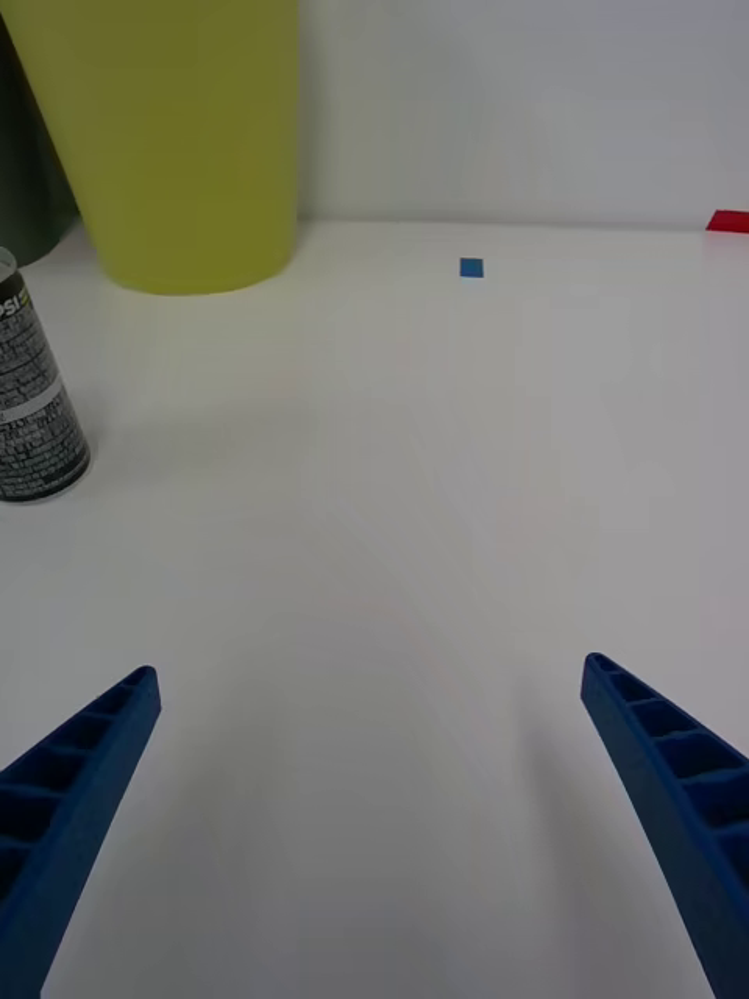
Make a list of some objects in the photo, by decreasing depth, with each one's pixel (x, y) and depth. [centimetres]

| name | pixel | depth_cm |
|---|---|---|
| blue square sticker | [470, 267] | 50.6 |
| yellow bucket | [172, 124] | 37.4 |

